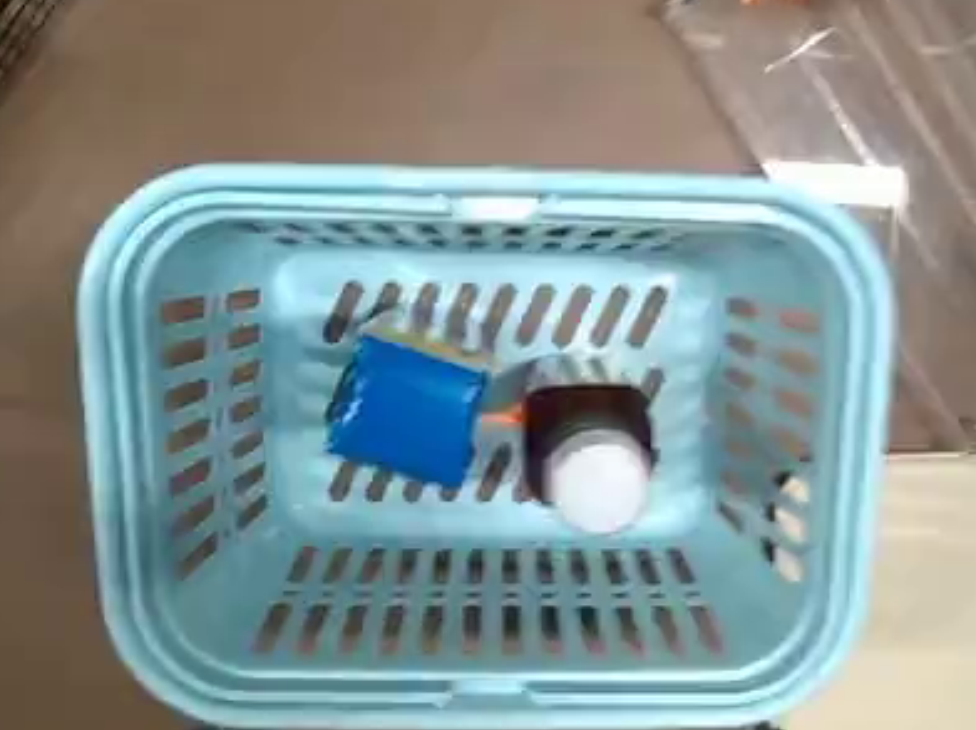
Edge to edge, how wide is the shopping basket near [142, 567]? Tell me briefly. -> 0.322 meters or so.
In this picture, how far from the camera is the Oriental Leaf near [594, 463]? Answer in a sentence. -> The depth is 0.369 meters.
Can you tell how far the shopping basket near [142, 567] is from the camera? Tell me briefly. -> Around 0.398 meters.
